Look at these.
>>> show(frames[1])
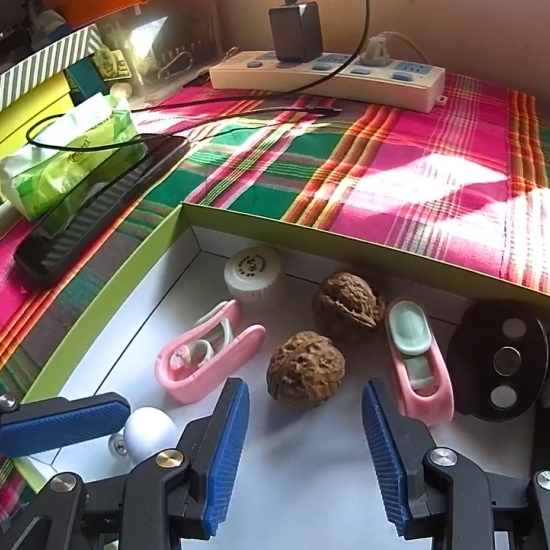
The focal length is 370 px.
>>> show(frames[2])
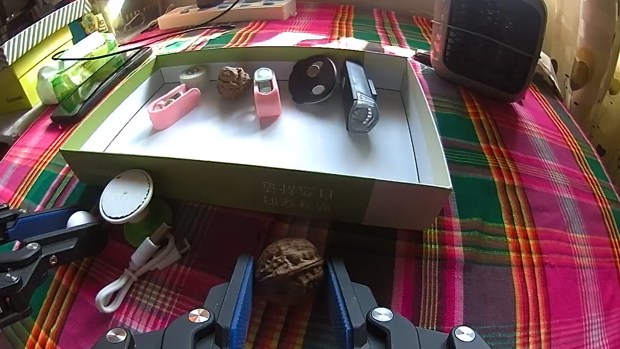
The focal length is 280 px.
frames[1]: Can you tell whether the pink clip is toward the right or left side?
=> right
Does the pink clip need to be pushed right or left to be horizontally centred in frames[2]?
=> right
